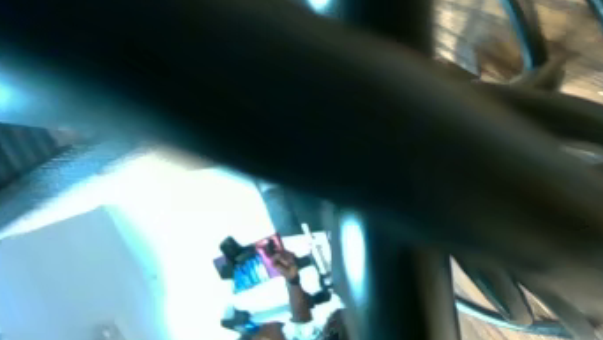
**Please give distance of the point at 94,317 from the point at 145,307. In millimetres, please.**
Around 291 millimetres

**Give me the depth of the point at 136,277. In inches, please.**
Around 126 inches

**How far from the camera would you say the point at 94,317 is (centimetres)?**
Around 330 centimetres

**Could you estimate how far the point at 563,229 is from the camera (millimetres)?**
Around 50 millimetres

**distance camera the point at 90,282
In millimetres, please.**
Around 3252 millimetres

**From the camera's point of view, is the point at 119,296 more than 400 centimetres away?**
No

